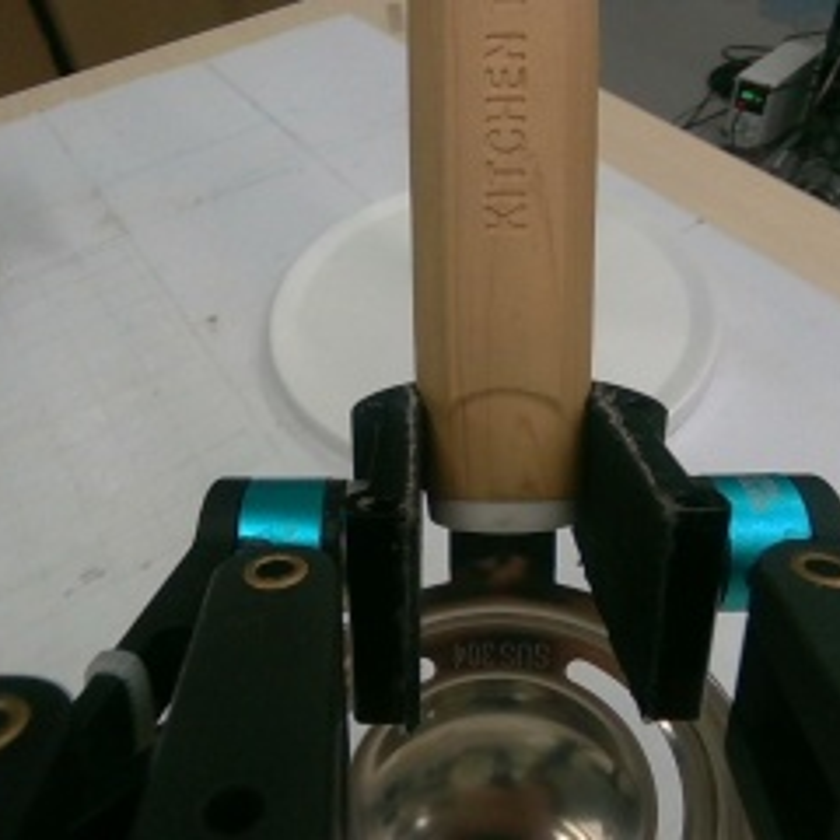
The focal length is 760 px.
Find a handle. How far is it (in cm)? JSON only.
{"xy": [505, 229], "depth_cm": 9.7}
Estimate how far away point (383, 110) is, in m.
0.517
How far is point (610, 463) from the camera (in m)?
0.091
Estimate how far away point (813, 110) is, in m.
1.504
